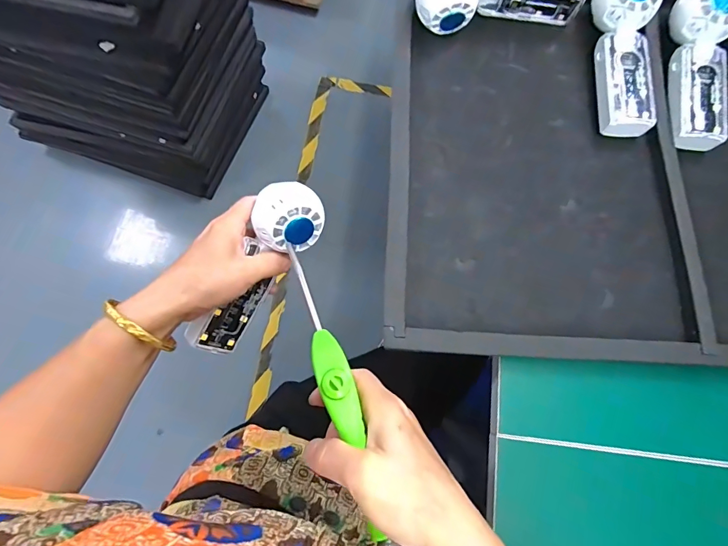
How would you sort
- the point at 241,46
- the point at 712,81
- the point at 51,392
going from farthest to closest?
the point at 241,46 → the point at 712,81 → the point at 51,392

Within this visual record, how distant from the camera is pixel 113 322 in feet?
0.982

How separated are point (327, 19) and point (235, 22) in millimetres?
530

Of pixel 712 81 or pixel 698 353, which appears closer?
pixel 698 353

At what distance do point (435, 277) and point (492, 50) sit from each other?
10.76 inches

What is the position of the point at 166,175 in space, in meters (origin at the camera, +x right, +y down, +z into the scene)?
(-0.556, -0.278, 1.161)

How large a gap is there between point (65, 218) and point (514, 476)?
7.311ft

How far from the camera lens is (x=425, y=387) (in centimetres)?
59.1

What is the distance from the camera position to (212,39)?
37.27 inches

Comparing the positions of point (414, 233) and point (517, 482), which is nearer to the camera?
point (414, 233)

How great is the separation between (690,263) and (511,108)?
0.752 ft

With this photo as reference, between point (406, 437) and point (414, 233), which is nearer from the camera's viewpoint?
point (406, 437)

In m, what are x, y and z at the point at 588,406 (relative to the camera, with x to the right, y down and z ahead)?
(0.238, 0.141, 0.409)

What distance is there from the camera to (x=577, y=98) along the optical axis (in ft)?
1.376

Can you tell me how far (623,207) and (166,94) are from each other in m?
0.890

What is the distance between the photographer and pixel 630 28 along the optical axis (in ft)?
1.297

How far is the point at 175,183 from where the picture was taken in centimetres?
118.4

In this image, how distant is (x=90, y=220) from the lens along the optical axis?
1971 millimetres

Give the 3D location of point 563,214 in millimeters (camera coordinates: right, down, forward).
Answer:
(195, -57, 377)

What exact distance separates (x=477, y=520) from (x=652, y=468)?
0.320m

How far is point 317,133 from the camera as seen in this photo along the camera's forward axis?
132.4 cm

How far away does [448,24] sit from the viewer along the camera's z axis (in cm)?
41.6

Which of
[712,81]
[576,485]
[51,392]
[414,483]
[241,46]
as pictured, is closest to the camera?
[414,483]
